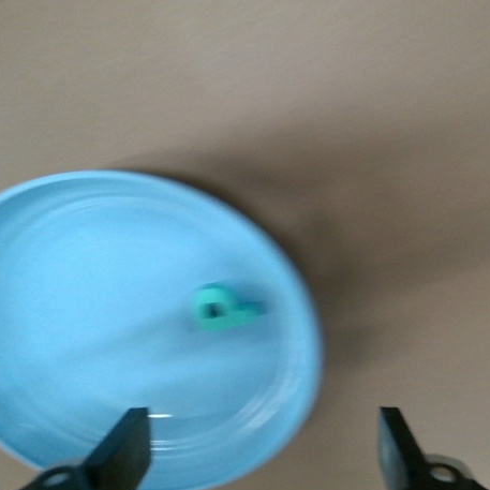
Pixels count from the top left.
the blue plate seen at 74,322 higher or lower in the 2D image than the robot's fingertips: higher
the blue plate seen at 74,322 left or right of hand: left
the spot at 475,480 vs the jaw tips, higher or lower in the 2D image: lower
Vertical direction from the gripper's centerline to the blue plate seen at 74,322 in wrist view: up
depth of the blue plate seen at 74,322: 9 inches
